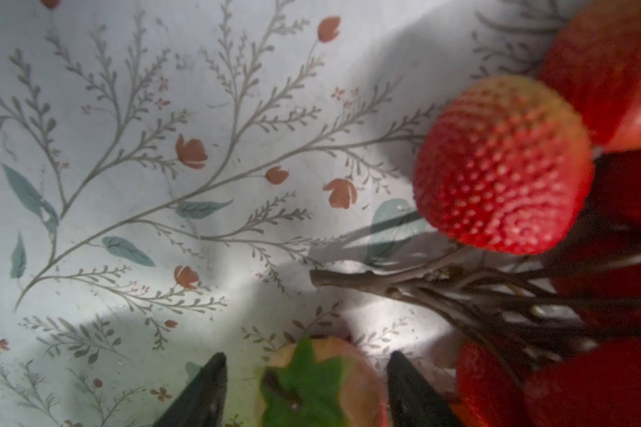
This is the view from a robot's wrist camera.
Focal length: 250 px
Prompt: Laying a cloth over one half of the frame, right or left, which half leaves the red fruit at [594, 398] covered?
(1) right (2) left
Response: (1) right

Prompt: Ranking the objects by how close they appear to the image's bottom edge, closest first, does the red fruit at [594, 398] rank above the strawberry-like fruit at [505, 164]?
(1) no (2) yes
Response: (2) yes

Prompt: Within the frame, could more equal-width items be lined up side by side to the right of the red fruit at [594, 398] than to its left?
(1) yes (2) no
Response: (2) no

